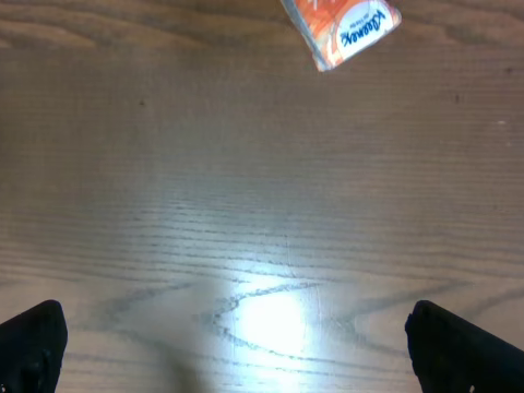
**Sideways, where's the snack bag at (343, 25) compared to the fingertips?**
0.065 m to the right

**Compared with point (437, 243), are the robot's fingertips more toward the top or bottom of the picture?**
bottom

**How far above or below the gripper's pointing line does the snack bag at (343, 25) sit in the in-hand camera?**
0.072 m up

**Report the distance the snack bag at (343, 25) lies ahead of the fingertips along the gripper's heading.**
0.160 m

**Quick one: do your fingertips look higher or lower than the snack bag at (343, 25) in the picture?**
lower

